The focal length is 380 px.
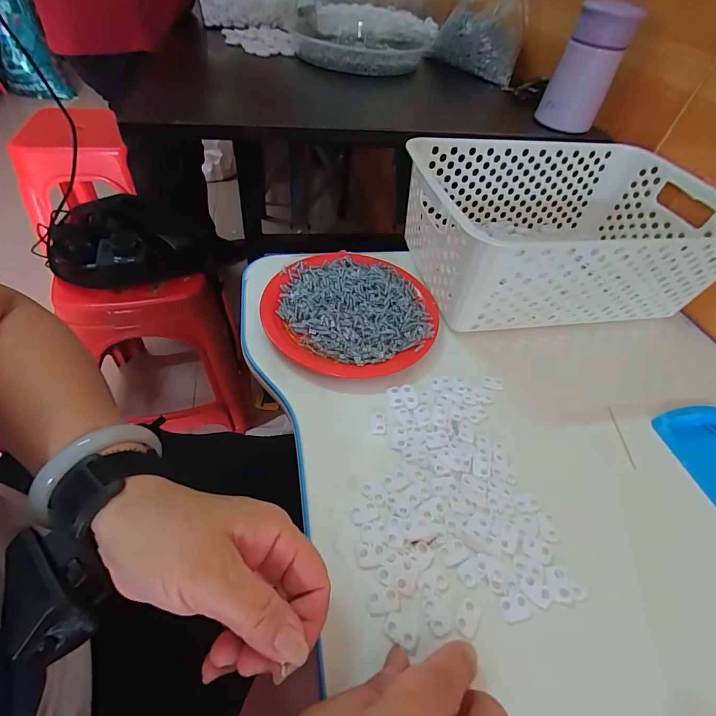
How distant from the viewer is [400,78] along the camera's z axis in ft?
1.977

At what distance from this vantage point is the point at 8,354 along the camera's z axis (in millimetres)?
246

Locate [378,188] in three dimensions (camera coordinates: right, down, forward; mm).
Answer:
(100, -832, 1845)

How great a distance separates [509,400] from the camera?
330 millimetres

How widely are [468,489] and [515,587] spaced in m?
0.061

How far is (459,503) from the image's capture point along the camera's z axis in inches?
10.48

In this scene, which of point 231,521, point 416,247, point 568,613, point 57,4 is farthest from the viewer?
point 57,4

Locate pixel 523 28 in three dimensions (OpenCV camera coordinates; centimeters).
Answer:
(26.5, -53.1, 59.7)

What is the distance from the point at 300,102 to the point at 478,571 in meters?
0.668

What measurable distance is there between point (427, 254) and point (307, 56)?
44.5 centimetres

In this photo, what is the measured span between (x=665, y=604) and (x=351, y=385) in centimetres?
24.5

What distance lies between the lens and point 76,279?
25.21 inches

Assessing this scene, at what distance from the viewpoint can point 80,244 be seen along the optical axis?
2.184ft

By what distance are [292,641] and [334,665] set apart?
49 millimetres

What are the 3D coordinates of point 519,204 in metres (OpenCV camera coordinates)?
(0.204, -0.194, 0.479)

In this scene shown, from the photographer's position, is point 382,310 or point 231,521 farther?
point 382,310

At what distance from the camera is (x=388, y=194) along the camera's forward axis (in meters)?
1.852

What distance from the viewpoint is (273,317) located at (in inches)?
14.06

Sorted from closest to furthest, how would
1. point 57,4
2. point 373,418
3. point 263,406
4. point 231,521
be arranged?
point 231,521, point 373,418, point 57,4, point 263,406

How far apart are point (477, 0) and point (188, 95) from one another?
495mm

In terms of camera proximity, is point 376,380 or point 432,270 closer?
point 376,380

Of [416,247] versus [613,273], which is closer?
[613,273]

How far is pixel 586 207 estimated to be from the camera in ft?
1.613
